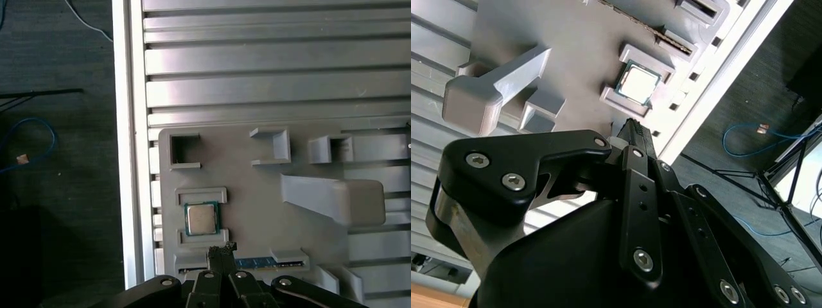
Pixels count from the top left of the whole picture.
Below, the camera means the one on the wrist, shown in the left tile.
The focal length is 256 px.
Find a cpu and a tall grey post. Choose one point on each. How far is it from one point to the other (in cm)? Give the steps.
Cpu: at (201, 219), depth: about 28.3 cm
Tall grey post: at (333, 195), depth: about 17.1 cm
Difference in the image plane: about 10.0 cm
Depth difference = 28.3 - 17.1 = 11.2 cm
Straight-line distance = sqrt(difference in the image plane^2 + depth difference^2) = sqrt(10.0^2 + 11.2^2) = 15.0 cm
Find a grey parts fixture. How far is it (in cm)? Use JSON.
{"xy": [257, 205], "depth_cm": 29.8}
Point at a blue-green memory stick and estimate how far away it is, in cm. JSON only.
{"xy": [266, 262], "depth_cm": 28.2}
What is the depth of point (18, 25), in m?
1.172
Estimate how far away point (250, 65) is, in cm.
31.2
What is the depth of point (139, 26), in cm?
30.9
